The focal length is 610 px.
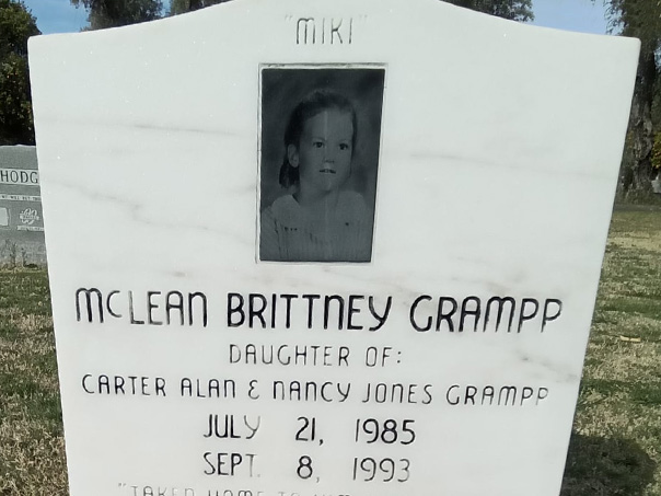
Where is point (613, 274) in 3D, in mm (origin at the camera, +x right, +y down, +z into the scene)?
(3417, 317, 7429)

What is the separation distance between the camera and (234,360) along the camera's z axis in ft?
6.26

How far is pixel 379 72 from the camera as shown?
66.3 inches

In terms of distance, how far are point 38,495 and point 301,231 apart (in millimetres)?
1681

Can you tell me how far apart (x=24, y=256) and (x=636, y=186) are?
77.7 ft

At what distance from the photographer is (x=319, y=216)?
5.85 ft

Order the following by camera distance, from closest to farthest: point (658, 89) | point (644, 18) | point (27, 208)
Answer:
1. point (27, 208)
2. point (644, 18)
3. point (658, 89)

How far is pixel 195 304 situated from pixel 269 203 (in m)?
0.40

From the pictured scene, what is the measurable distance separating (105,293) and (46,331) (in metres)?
2.99

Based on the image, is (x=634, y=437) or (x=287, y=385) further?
(x=634, y=437)

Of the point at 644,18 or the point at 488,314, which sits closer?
the point at 488,314

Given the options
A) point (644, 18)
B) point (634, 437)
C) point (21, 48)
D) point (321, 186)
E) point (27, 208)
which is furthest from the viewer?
point (21, 48)

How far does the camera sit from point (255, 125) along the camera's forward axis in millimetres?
1708

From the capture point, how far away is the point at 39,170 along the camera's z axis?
70.0 inches

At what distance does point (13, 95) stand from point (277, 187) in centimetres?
3339

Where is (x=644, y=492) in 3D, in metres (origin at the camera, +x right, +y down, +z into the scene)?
(1.38, 1.08, 2.71)

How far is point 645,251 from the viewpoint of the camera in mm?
9663

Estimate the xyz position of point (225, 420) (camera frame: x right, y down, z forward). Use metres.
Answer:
(-0.34, 0.56, 1.97)

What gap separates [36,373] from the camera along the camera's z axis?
12.0 ft

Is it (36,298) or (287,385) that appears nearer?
(287,385)

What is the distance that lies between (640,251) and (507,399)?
8.81m

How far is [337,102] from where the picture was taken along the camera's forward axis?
1.71 meters

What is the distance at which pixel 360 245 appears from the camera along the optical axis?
181 cm
